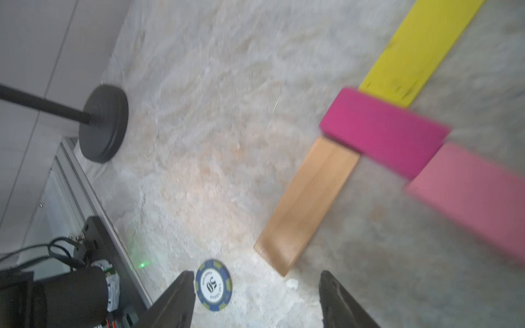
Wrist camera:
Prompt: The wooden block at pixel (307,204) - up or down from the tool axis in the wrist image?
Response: Up.

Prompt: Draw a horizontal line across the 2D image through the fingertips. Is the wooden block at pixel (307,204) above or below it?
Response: Above.

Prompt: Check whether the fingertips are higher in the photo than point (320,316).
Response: Yes.

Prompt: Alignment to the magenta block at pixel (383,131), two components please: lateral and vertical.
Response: Right 8 centimeters; up 6 centimeters.

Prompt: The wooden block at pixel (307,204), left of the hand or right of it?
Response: Right.

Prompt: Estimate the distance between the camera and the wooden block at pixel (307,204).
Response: Approximately 13 centimeters.

